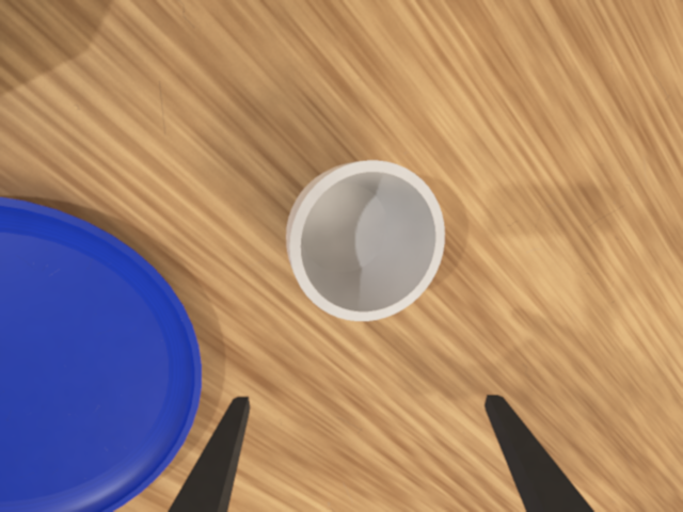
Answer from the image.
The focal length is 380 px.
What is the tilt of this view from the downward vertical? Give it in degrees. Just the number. 21
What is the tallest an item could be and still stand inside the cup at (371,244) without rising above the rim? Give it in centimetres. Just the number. 3.5
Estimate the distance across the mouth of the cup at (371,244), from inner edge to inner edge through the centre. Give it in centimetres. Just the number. 5.1
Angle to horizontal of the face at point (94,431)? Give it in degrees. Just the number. 0
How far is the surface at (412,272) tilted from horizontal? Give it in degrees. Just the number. 87
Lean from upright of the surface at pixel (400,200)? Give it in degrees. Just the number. 10
